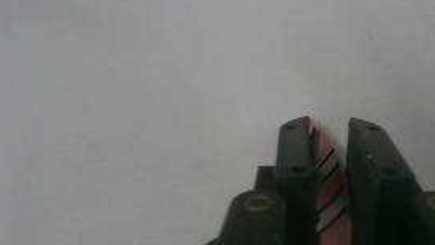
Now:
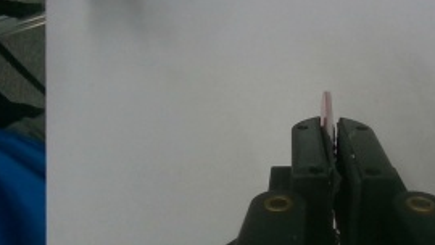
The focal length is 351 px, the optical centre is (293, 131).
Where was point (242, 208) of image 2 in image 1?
[181, 198]
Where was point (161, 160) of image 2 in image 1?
[70, 134]
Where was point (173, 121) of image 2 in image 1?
[89, 81]
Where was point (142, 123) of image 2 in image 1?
[47, 85]
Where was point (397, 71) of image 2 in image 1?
[398, 0]
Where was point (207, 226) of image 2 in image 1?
[129, 226]
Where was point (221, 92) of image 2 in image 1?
[156, 39]
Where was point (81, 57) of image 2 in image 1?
out of view
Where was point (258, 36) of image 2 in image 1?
out of view
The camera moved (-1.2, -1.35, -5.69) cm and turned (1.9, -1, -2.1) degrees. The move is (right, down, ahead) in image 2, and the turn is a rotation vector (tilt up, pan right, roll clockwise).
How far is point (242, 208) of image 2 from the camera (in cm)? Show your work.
In image 1: (181, 198)
Lens distortion: small
With the camera's turn undone = (181, 198) rotated by (-1.9, 1, 2.1) degrees = (184, 206)
Disparity in x = 184 - 242 = -58 px
Pixels from centre = 184 - 293 = -109 px
Depth = (focal length * move right - pixels from centre * move ahead) / disparity = (351 * (-1.2) - (-109) * (-5.69)) / (-58) = (-421.2 - 620.21) / (-58) = -1041.41 / (-58) = 18.0 cm
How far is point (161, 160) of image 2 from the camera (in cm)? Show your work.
In image 1: (70, 134)
Lens distortion: small
With the camera's turn undone = (70, 134) rotated by (-1.9, 1, 2.1) degrees = (78, 138)
Disparity in x = 78 - 161 = -83 px
Pixels from centre = 78 - 293 = -215 px
Depth = (focal length * move right - pixels from centre * move ahead) / disparity = (351 * (-1.2) - (-215) * (-5.69)) / (-83) = (-421.2 - 1223.35) / (-83) = -1644.55 / (-83) = 19.8 cm
